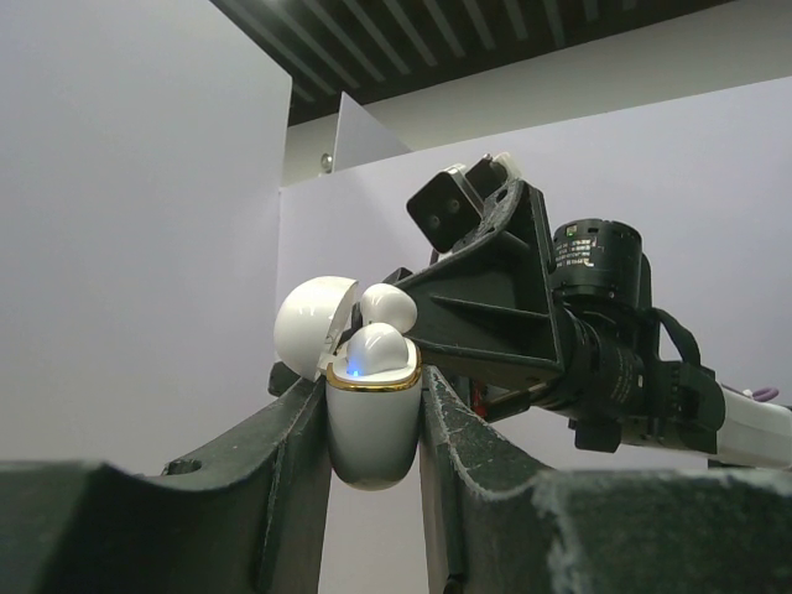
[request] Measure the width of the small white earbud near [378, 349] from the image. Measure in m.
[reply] Roughly 0.014 m
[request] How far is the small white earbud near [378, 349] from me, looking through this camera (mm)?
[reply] Roughly 109 mm
